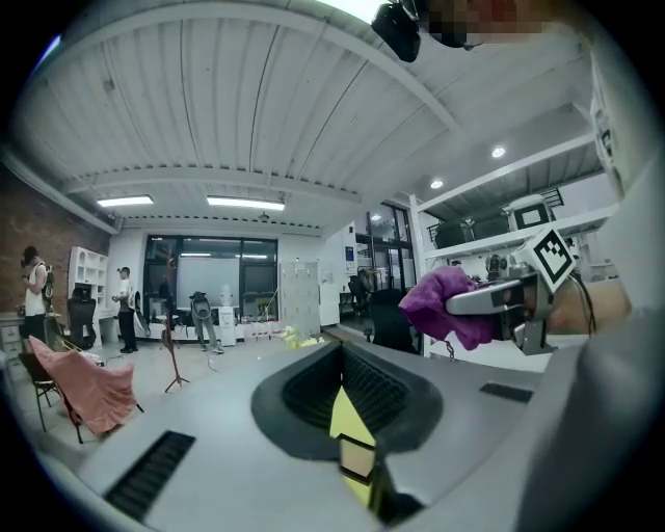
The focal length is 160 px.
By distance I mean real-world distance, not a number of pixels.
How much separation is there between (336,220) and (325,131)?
2.354 m

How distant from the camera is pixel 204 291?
123.27 inches

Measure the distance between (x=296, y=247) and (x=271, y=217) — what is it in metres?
1.046

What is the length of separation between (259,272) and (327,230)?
2157 mm

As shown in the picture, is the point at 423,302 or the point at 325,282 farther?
the point at 325,282

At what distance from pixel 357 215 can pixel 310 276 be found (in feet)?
5.911

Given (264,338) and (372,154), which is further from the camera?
(264,338)

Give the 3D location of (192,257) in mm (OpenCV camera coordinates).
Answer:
(-3548, -208, 3107)

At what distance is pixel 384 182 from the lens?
2.297 metres

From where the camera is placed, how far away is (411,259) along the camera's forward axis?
22.531 ft

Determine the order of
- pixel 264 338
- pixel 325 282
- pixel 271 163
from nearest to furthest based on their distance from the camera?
pixel 271 163 → pixel 264 338 → pixel 325 282

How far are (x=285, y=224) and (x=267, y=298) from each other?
2.008 meters

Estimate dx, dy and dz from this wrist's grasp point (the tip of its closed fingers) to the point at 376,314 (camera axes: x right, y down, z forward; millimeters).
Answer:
(513, 565, 1789)

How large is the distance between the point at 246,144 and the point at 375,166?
177.2cm

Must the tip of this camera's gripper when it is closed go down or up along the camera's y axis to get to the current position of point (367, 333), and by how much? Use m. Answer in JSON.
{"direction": "down", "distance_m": 0.682}

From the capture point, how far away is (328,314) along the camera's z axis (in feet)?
12.374

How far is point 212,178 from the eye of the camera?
5.418 feet

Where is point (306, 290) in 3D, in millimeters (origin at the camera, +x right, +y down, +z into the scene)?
(-699, 593, 3655)

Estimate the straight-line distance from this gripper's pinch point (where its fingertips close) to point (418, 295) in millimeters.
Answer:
128

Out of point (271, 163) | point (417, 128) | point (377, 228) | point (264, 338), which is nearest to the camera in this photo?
point (417, 128)

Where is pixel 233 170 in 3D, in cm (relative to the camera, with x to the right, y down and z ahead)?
(-144.9, -134.6, 179.5)

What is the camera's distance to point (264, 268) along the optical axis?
3.918 m

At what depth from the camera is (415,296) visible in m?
0.190

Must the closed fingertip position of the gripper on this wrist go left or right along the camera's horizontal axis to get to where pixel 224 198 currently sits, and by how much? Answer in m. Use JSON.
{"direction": "left", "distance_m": 1.618}

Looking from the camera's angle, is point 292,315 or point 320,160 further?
point 292,315

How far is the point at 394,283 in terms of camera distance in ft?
19.991

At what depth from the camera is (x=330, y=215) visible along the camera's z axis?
368.5 cm
